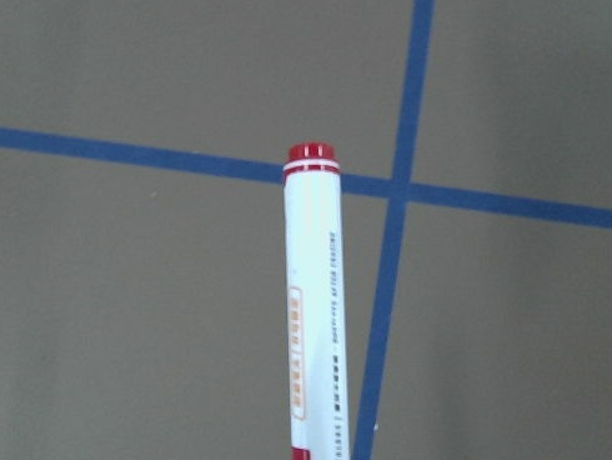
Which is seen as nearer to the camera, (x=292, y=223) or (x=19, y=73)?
(x=292, y=223)

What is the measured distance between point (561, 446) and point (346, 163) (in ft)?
0.643

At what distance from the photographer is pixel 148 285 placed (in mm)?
298

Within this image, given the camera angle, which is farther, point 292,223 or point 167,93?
point 167,93

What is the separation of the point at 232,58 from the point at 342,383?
7.80 inches

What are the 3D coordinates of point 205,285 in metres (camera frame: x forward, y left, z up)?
(0.300, 0.053, -0.029)

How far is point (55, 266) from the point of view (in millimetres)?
294

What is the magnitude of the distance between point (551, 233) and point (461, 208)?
5.0 cm

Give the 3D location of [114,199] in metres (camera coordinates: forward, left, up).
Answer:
(0.294, 0.098, 0.016)

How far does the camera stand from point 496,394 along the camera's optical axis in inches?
12.41

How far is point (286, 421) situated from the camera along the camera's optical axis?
0.309 metres

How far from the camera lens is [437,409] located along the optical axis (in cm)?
31.4

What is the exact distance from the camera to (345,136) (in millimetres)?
299

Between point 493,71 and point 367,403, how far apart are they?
184mm

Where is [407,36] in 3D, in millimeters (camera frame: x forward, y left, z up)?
(298, -51, 96)

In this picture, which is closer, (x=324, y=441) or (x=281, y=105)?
(x=324, y=441)

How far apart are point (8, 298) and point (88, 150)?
8.8 centimetres

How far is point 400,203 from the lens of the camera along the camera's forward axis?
0.304m

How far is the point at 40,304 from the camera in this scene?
0.969 feet

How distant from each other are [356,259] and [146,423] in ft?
0.468

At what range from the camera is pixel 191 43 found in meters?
0.291
